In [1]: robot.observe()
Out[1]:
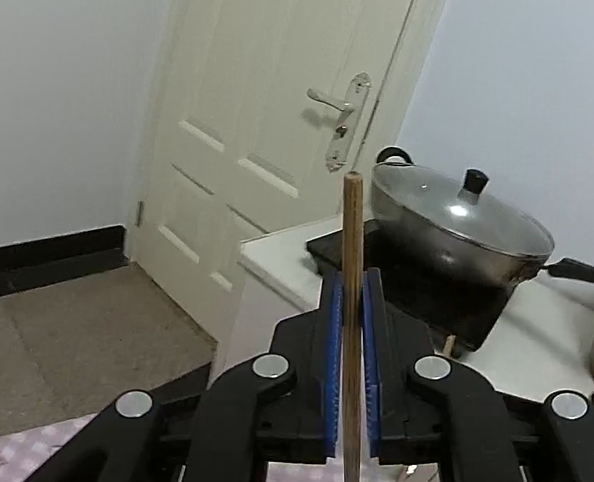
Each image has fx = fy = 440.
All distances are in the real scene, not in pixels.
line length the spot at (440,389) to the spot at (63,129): 1.59 meters.
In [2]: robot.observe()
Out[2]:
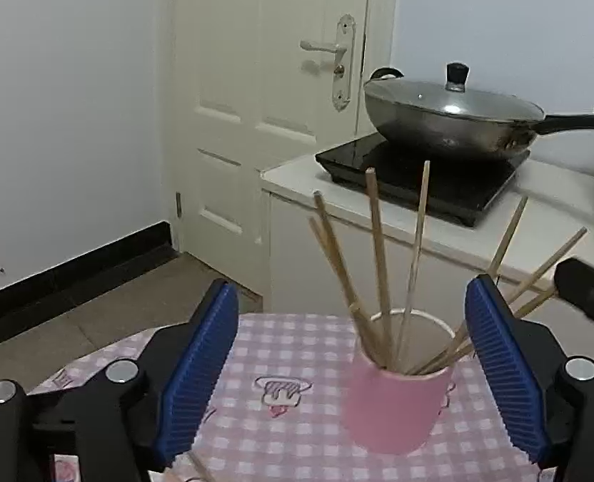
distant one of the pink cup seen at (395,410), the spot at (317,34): The spot at (317,34).
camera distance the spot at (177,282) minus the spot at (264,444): 1.40 meters.
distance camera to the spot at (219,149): 1.54 meters.
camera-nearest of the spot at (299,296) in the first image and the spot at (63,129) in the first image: The spot at (299,296) in the first image.
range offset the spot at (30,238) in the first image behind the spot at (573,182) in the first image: 0.72 meters.
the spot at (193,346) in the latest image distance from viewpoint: 0.10 meters.
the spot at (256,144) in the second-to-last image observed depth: 1.25 meters.
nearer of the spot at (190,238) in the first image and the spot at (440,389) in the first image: The spot at (440,389) in the first image.
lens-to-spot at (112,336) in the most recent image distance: 1.44 meters.
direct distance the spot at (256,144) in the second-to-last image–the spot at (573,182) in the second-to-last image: 0.86 meters.
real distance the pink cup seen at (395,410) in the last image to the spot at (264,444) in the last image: 0.12 meters.
